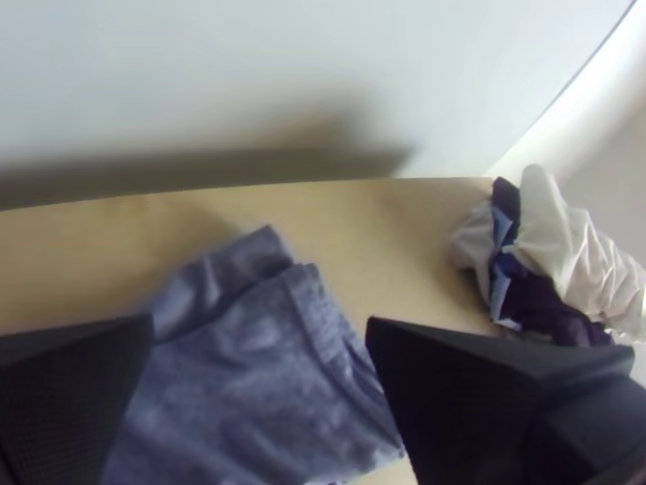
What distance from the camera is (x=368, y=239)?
406mm

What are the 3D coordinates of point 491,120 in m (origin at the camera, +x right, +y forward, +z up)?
(0.384, 0.710, 0.260)

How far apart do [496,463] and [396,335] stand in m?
0.04

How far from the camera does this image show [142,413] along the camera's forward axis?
206 mm

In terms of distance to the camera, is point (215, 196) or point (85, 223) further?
point (215, 196)

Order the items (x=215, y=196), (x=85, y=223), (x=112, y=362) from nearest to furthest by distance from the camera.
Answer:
(x=112, y=362) < (x=85, y=223) < (x=215, y=196)

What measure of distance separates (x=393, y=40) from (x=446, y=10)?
0.09 m

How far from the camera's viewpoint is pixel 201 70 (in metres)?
0.35

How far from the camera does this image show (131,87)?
0.32 meters

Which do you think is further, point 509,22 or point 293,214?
point 509,22

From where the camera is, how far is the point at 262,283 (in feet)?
0.94

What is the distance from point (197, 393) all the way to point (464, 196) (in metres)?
0.49

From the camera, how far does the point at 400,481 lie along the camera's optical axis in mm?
279

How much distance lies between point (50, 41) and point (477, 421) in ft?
1.29

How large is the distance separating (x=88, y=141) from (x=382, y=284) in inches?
15.05

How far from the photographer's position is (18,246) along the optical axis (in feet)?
0.74

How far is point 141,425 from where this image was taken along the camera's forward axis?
200 millimetres

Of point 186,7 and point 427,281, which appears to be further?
point 427,281

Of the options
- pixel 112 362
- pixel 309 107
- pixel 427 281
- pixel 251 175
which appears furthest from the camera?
pixel 251 175

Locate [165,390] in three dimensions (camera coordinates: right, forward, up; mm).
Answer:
(-107, 222, -106)

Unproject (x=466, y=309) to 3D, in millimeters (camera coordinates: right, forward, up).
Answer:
(182, 425, -83)

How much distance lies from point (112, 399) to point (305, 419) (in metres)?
0.20

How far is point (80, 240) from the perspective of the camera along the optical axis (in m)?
0.26
